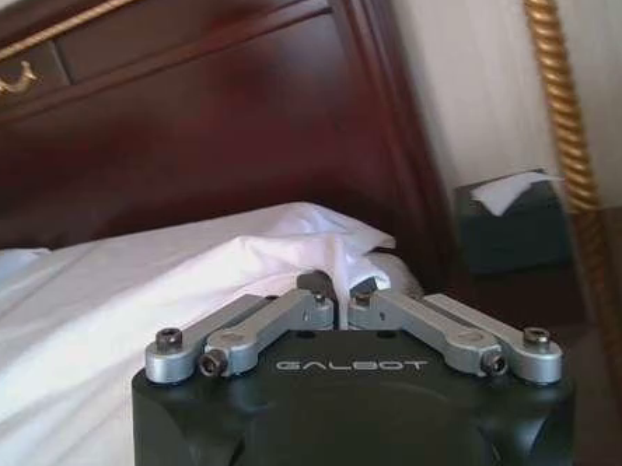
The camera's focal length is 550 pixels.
Do you know how wide the tissue box is? roughly 13.4 centimetres
What's the length of the vector from the headboard to the tissue box? roughly 71.3 centimetres
the headboard vs the tissue box, which is further away the headboard
